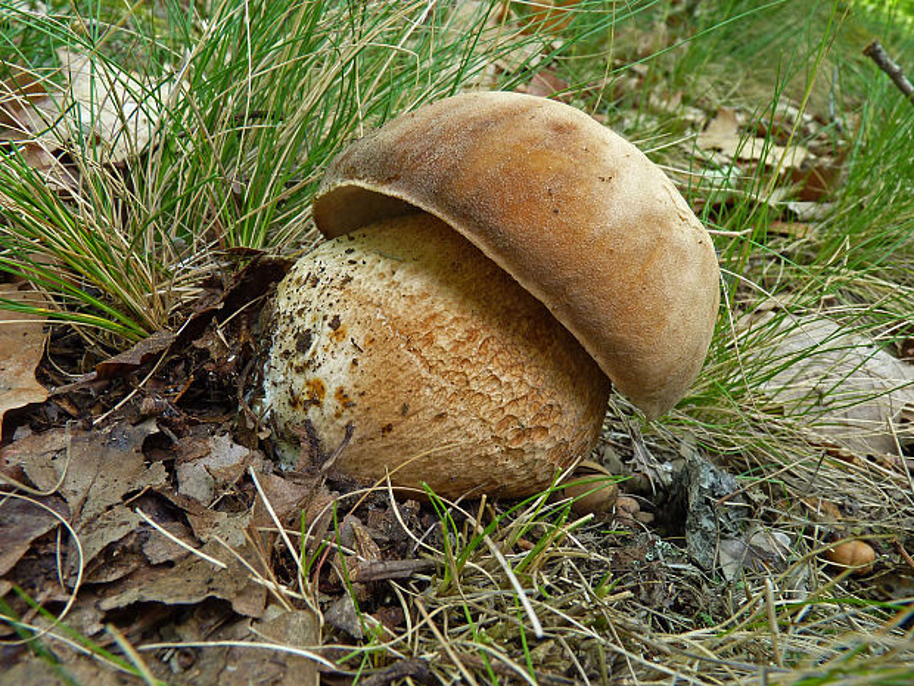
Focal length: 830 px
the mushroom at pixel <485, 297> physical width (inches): 4.2
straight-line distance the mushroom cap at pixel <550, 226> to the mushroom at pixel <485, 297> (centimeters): 3.6
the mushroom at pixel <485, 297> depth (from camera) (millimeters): 235
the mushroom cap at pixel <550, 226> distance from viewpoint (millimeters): 207
